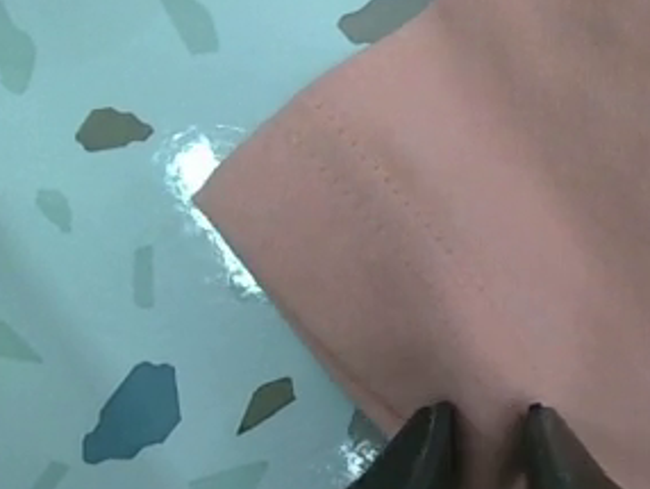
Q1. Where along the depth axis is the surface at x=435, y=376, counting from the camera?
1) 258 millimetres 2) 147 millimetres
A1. 2

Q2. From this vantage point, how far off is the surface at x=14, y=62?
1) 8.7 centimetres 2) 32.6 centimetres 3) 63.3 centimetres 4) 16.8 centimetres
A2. 4

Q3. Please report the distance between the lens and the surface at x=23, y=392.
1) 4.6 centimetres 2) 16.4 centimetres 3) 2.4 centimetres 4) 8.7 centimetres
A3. 2

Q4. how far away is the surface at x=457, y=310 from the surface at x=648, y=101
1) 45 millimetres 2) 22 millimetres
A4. 1

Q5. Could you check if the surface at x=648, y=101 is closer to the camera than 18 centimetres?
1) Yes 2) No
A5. 1

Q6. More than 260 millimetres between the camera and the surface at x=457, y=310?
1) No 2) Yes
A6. 1

